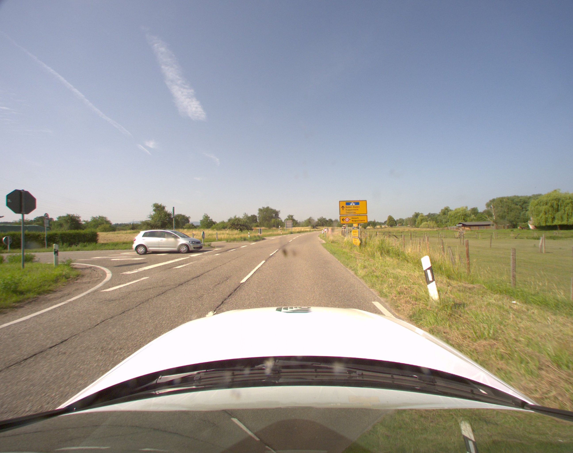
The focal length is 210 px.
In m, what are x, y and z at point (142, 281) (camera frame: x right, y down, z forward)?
(-4.46, 1.67, 6.44)

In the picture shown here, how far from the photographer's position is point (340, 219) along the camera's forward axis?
1818cm

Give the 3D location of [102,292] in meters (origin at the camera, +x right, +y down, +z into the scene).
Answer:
(-4.72, 1.65, 5.38)

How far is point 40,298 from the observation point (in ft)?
16.2

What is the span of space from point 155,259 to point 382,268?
11.4 m

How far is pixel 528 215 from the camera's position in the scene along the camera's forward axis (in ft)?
246

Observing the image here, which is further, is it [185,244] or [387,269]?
[185,244]

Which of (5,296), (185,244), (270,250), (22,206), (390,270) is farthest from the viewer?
(270,250)

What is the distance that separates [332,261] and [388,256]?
3279mm

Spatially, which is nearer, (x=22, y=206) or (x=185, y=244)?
(x=22, y=206)

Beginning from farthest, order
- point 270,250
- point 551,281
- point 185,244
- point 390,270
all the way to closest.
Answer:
1. point 270,250
2. point 185,244
3. point 551,281
4. point 390,270

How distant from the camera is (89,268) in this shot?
9.37 m

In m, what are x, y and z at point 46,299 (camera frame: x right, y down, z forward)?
(-5.65, 1.69, 4.97)

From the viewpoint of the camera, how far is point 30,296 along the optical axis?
491cm

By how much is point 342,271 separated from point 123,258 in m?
12.3

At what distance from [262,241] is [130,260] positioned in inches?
627

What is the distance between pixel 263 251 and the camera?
14.5m

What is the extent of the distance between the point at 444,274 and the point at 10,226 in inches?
3461

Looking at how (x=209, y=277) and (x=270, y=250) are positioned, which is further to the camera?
(x=270, y=250)

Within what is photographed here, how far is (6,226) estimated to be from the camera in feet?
173

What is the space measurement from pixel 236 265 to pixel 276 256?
3.06 m

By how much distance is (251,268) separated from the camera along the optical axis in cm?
838

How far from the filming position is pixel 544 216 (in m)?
66.8
